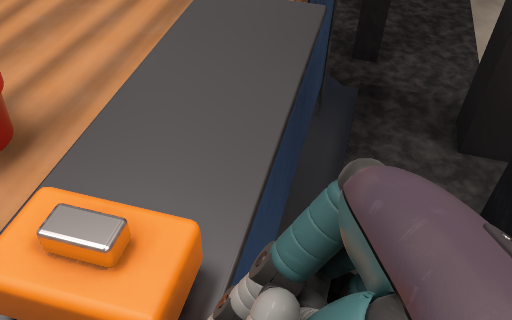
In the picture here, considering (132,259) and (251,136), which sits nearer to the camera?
(132,259)

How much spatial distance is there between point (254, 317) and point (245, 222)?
13.8 cm

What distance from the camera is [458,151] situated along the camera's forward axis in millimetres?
1393

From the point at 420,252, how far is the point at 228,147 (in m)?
0.242

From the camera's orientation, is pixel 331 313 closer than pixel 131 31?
Yes

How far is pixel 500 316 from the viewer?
0.078 m

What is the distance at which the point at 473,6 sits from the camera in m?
2.437

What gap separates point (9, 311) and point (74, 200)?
58 millimetres

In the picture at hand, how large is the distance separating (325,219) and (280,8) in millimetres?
384

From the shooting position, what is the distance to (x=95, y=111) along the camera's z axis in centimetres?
37.2

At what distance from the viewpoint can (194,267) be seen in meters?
0.233

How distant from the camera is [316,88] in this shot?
4.437 ft

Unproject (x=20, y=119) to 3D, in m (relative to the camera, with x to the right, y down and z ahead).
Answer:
(-0.182, -0.031, 0.363)

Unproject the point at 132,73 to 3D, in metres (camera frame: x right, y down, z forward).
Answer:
(-0.104, -0.073, 0.395)

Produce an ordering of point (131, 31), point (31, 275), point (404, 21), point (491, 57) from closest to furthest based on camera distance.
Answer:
point (31, 275) < point (131, 31) < point (491, 57) < point (404, 21)

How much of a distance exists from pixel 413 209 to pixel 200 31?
37.6 cm

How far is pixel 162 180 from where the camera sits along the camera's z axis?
0.306 m

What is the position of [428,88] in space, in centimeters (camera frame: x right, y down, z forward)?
(64.3, -26.6, 175.1)

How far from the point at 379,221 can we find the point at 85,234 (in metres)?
0.139

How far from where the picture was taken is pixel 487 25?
2.291 m

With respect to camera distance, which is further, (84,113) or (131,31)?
(131,31)

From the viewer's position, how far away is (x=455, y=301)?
0.083 m

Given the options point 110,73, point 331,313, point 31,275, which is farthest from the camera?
point 110,73
